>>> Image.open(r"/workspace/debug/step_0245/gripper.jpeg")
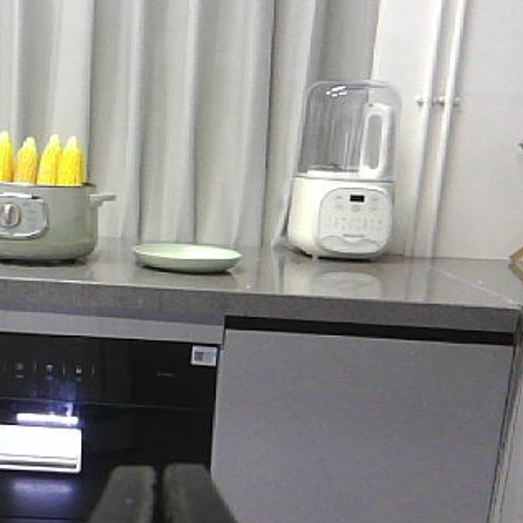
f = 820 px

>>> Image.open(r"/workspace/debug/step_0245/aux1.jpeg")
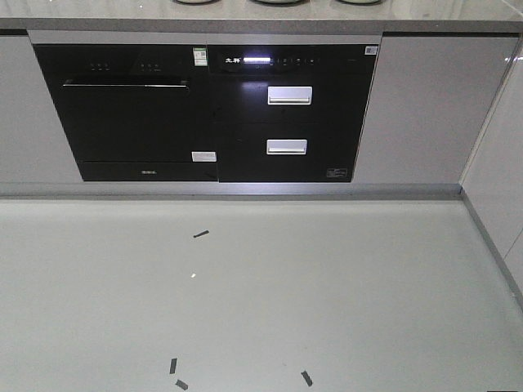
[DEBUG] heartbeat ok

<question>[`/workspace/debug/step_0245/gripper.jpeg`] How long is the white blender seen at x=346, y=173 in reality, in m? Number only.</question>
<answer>0.36</answer>
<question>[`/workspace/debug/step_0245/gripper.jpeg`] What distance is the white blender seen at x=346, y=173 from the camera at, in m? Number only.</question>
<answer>1.70</answer>
